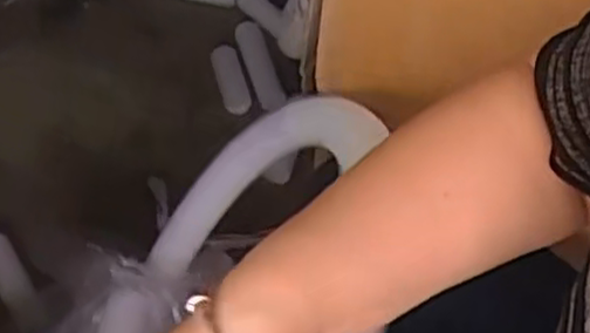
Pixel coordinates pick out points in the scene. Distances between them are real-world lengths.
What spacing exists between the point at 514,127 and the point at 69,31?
1162 mm

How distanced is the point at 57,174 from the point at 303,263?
96.5 cm

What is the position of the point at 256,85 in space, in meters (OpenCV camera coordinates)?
(-0.063, -0.135, 1.401)

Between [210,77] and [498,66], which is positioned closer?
[498,66]

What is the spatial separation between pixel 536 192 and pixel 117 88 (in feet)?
3.546

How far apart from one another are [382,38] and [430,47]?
39 millimetres

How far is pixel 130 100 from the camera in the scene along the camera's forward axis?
4.458 feet

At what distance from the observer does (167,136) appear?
4.456 feet

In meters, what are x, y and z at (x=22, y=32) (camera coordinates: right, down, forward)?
(-0.489, -0.241, 1.505)

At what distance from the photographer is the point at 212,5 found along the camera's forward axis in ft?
4.802

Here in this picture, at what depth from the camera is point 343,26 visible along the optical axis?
69.7cm

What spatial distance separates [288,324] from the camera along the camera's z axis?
0.313 metres

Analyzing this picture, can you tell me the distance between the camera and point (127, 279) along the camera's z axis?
0.875 metres

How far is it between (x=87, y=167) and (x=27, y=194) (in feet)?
0.306

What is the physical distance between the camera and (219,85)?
54.45 inches

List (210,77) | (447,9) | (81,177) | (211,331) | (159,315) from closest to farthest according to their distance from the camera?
(211,331), (447,9), (159,315), (81,177), (210,77)

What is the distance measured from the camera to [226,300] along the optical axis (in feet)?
1.030

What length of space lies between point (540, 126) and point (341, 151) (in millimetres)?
388

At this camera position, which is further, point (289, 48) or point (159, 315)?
point (289, 48)

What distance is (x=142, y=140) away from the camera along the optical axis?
1364 mm

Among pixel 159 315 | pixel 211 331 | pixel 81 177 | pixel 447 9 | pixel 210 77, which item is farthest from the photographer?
pixel 210 77

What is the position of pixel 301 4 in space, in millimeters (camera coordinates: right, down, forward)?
(9, -231, 1202)
